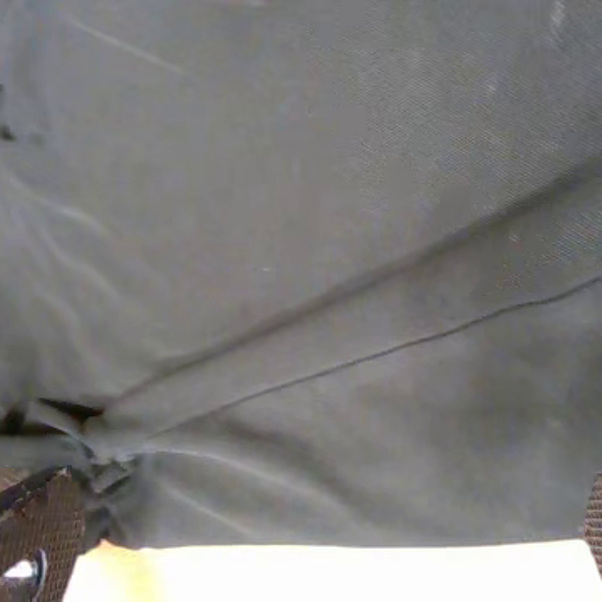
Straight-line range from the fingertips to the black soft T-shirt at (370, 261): 12.2 cm.
